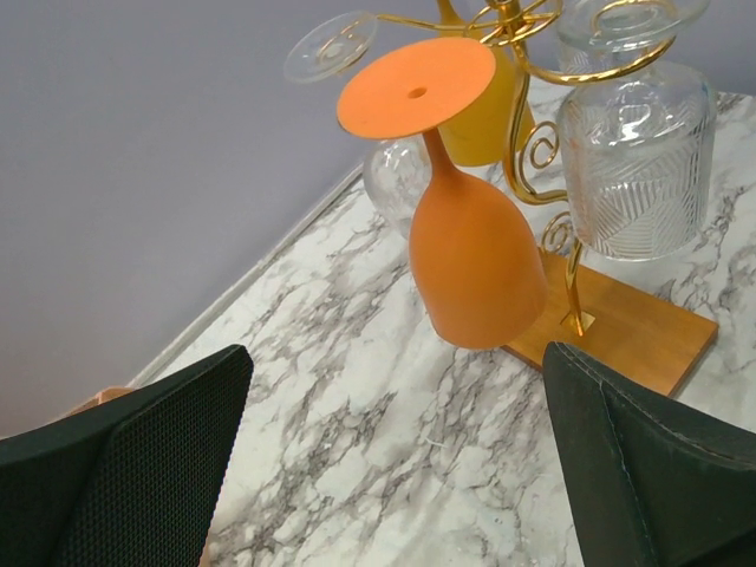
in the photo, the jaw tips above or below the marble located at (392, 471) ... above
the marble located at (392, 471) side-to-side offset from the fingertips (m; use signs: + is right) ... -0.019
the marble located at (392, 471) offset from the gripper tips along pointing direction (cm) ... 10.3
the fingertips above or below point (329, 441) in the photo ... above
